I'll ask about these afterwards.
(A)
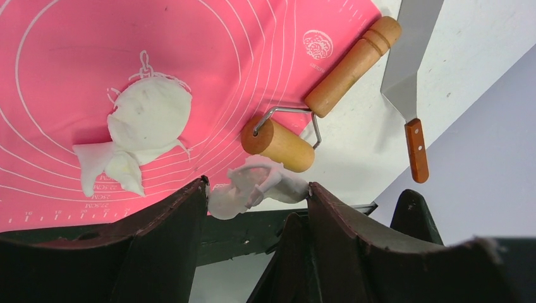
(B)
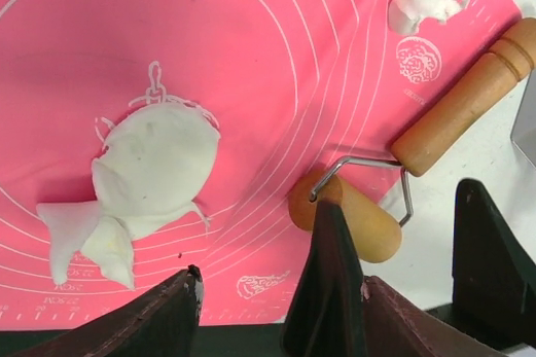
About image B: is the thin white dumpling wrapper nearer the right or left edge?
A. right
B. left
B. left
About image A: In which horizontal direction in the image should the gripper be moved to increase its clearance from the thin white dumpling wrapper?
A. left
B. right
B. right
